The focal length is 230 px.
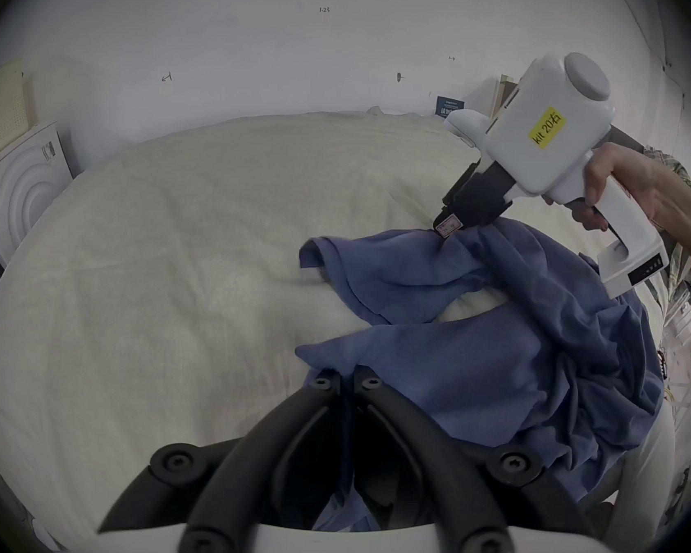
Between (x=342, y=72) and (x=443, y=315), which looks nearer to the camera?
(x=443, y=315)

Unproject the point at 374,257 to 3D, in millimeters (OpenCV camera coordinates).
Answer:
(24, -16, 189)

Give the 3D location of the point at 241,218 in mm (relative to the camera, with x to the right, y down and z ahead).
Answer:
(-123, -67, 252)

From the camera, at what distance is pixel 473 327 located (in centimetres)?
16.5

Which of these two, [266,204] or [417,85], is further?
[417,85]

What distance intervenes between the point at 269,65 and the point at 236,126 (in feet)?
1.133

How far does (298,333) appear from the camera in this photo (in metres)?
0.170

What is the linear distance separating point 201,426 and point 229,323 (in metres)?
0.083

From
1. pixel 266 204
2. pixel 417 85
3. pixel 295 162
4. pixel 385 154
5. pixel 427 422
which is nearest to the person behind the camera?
pixel 427 422

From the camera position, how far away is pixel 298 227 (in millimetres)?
246

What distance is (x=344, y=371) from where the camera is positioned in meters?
0.110

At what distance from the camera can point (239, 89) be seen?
655 millimetres

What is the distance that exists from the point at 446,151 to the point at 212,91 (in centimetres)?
89.0

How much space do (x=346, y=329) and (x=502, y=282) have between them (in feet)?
0.540

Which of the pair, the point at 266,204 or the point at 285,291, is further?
the point at 266,204

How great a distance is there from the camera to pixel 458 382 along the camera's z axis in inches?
5.34

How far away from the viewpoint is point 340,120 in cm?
58.6

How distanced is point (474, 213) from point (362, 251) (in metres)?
0.112

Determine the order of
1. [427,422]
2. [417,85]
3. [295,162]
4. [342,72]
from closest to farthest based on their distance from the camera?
[427,422] → [295,162] → [342,72] → [417,85]

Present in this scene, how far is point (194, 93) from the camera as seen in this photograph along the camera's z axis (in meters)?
0.601

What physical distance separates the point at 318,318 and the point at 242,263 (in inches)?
3.68

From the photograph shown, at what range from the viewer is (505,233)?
7.72 inches

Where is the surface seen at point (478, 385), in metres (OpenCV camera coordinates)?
(0.092, 0.076, 0.135)
